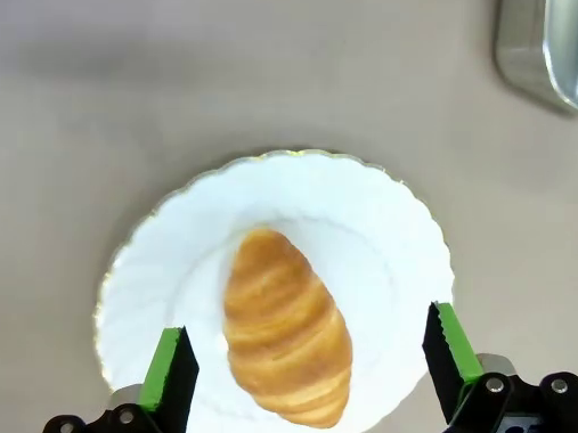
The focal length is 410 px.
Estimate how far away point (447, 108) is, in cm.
23.5
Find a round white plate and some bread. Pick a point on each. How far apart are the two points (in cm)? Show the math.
Round white plate: pixel (369, 238), depth ~ 23.6 cm
Bread: pixel (289, 340), depth ~ 20.4 cm
Gap across the image ~ 6.9 cm
Depth gap = 23.6 - 20.4 = 3.2 cm
Distance = sqrt(gap across the image**2 + depth gap**2) = sqrt(6.9**2 + 3.2**2) = 7.6 cm
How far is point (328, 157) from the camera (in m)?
0.21
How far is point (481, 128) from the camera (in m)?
0.24
